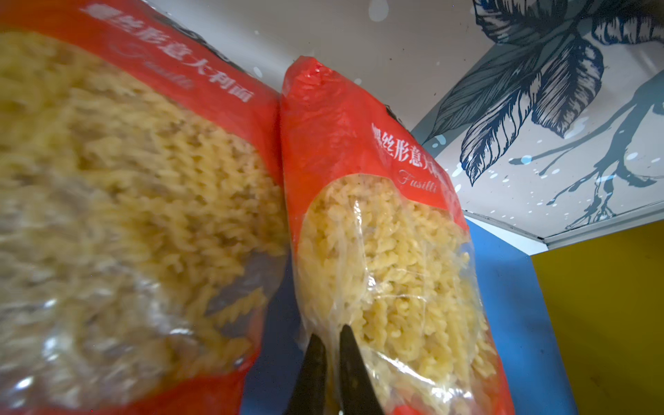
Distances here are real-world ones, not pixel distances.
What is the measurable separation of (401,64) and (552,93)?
23.9cm

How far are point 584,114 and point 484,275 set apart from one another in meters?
0.350

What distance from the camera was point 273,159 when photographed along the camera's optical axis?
0.403 ft

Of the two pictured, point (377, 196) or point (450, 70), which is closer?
point (377, 196)

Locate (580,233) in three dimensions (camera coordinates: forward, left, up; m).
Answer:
(0.657, -0.704, -0.084)

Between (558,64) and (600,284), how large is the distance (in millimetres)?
264

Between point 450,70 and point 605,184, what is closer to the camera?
point 450,70

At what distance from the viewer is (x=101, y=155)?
0.082 m

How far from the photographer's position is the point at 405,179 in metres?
0.144

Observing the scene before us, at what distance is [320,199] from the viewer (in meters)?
0.108

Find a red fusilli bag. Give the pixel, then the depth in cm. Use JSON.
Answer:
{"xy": [377, 252], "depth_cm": 11.3}

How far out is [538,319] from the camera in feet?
0.819

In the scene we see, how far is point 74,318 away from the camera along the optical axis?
72mm

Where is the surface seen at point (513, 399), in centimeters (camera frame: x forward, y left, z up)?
(18.6, -14.6, -14.7)

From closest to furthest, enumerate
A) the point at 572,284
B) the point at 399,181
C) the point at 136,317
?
the point at 136,317
the point at 399,181
the point at 572,284

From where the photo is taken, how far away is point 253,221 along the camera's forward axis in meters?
0.108

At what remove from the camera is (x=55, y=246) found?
73mm
